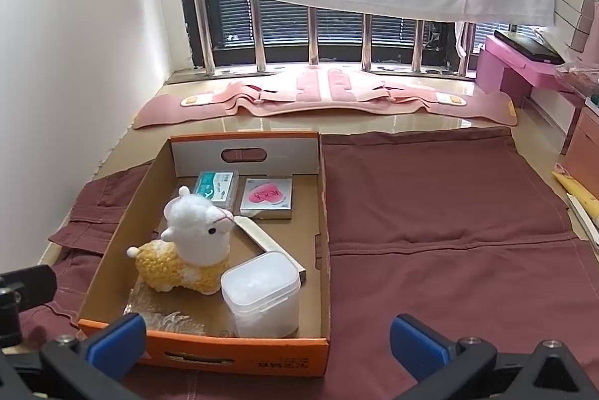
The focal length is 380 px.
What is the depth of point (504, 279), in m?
0.386
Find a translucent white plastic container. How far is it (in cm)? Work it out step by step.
Location: (259, 290)
Opposite edges: (231, 311), (299, 285)
Size in pixels = √((299 - 231)² + (311 - 285)²) = 73 px
Physical size ≈ 6.2 cm
Depth = focal length · physical size / size in pixels = 380 · 6.2 / 73 = 32.3 cm
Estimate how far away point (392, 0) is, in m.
0.685
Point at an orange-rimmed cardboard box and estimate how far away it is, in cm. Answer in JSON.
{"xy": [248, 153], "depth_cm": 54.6}
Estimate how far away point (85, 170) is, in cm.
60.2
